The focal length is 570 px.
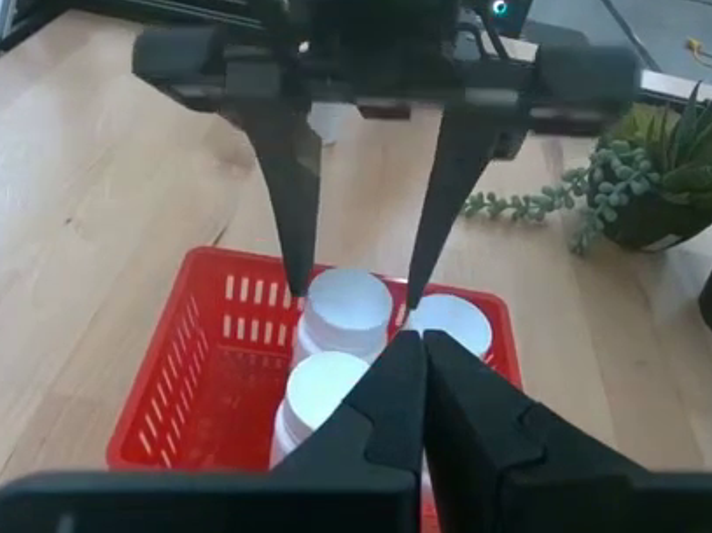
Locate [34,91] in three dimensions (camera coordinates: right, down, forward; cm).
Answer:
(-25.0, -13.6, 44.5)

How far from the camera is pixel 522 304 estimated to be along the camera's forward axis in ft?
1.188

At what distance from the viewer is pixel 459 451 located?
0.078 m

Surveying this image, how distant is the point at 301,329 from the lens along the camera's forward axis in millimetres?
242

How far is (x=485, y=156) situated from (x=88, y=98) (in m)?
0.367

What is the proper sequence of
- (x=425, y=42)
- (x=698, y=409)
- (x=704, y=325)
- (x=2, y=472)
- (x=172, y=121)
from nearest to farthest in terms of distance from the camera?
(x=425, y=42), (x=2, y=472), (x=698, y=409), (x=704, y=325), (x=172, y=121)

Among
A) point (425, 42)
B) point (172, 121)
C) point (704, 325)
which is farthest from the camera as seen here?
point (172, 121)

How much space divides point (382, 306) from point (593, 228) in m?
0.233

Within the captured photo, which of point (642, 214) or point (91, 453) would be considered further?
point (642, 214)

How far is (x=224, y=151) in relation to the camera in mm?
430

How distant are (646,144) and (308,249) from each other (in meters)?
0.277

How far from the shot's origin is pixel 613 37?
127.42 inches

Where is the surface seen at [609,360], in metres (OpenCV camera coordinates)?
(0.154, 0.057, 0.339)

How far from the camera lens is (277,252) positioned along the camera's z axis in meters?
0.358

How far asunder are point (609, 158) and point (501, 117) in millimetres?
232

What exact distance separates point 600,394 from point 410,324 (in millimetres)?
149

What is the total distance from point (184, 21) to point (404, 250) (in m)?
0.364

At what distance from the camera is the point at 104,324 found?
297mm

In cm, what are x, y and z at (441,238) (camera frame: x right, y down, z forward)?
(3.3, -1.1, 21.8)

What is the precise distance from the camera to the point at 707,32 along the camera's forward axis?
11.711 ft

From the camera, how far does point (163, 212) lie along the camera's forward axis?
1.206ft

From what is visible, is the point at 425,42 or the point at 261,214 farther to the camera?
the point at 261,214

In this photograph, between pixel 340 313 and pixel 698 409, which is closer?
pixel 340 313
